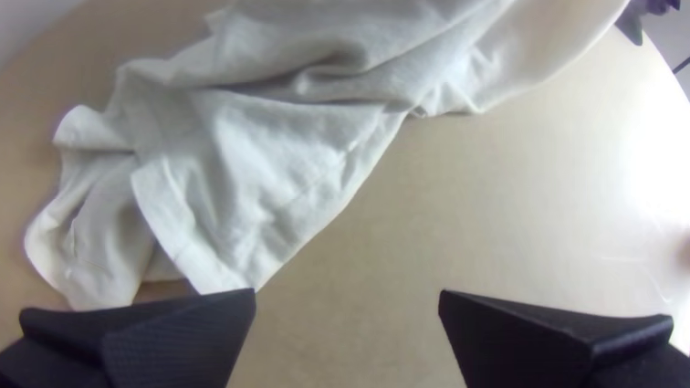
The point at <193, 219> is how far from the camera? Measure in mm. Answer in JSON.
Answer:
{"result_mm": 142}
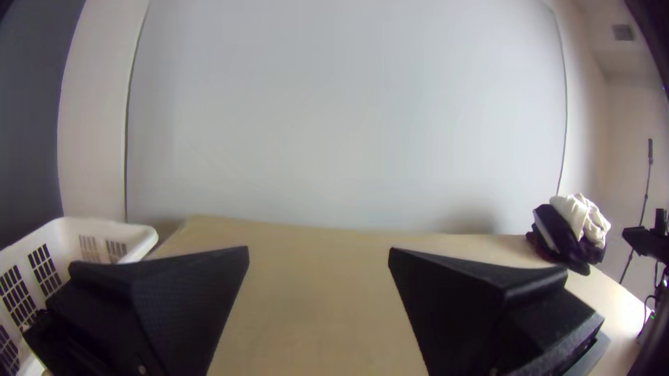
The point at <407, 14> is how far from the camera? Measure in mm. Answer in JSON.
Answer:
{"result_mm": 539}
